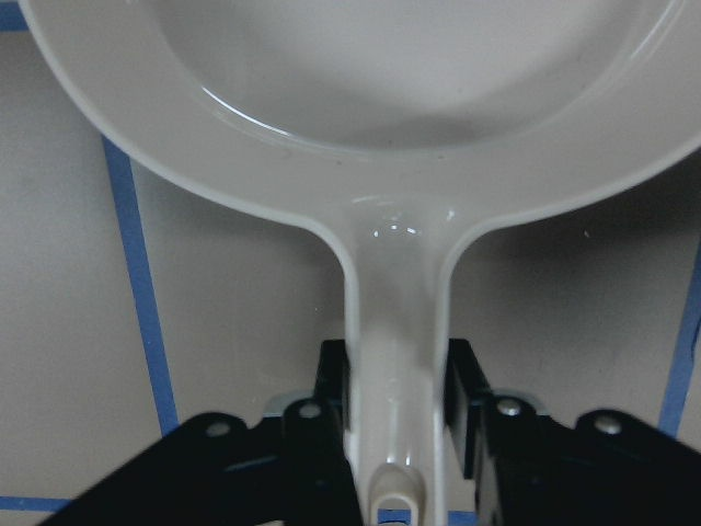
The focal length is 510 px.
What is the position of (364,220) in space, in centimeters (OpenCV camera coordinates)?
(0.3, -1.3, 15.7)

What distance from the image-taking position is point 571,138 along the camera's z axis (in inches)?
6.38

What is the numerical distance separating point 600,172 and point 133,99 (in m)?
0.139

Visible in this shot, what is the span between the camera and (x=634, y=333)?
217 mm

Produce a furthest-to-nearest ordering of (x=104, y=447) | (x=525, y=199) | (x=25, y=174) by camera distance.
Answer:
(x=104, y=447), (x=25, y=174), (x=525, y=199)

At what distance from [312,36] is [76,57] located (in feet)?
0.243

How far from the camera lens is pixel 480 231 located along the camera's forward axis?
0.485ft

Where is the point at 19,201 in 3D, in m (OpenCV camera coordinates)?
(-0.143, -0.026, 0.215)

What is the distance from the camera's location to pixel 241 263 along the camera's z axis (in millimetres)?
216

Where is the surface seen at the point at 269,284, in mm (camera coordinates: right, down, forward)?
(-37, 10, 218)

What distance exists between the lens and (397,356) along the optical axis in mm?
153

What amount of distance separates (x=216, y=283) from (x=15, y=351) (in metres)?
0.103

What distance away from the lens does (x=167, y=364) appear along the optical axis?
0.231 m

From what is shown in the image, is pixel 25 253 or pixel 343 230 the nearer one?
pixel 343 230

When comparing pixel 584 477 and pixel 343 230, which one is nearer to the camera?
pixel 584 477

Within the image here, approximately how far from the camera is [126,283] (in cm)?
22.2

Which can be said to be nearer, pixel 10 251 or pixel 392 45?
pixel 392 45

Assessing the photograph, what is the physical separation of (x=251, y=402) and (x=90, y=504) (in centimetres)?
15.2

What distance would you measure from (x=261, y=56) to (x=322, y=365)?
0.109 m

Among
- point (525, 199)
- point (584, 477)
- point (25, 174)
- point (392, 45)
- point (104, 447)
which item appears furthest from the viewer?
point (104, 447)

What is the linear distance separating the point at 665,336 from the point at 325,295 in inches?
5.77

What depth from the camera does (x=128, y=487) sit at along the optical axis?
0.286 ft

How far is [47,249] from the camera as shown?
0.220 metres
